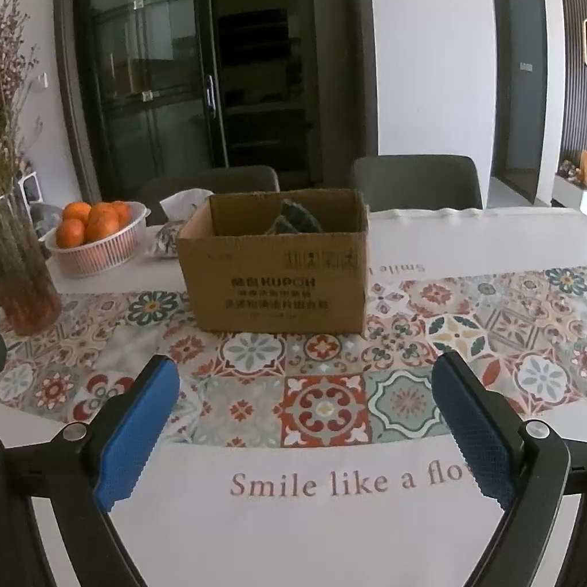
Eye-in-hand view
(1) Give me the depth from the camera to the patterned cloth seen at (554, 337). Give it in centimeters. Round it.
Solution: Looks like 40 centimeters.
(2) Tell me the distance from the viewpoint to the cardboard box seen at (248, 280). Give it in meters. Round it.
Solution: Looks like 0.43 meters.
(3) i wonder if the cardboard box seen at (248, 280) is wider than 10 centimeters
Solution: yes
